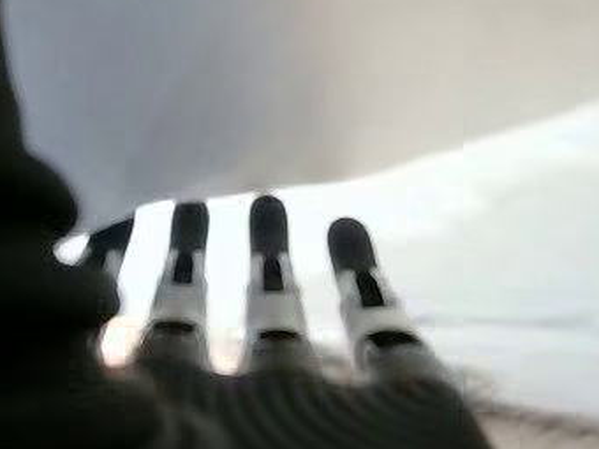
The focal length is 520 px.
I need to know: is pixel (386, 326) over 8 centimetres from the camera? yes
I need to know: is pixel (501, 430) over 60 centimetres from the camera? yes
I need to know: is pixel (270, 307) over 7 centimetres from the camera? yes
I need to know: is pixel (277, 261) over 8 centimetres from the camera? yes
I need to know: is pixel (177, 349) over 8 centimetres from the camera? yes
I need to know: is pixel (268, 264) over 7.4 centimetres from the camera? yes
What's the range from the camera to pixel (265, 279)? about 12.3 centimetres
